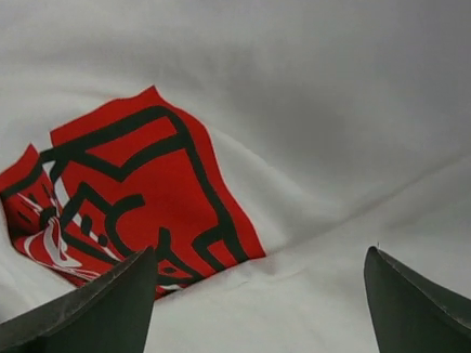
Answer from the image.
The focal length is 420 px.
Input: Looking at the gripper, is the cloth at x=401, y=95 off to its left or its right?
Output: Right
Input: How far forward, along the gripper's axis, is the cloth at x=401, y=95 from the tips of the jaws?
Output: 1.5 inches
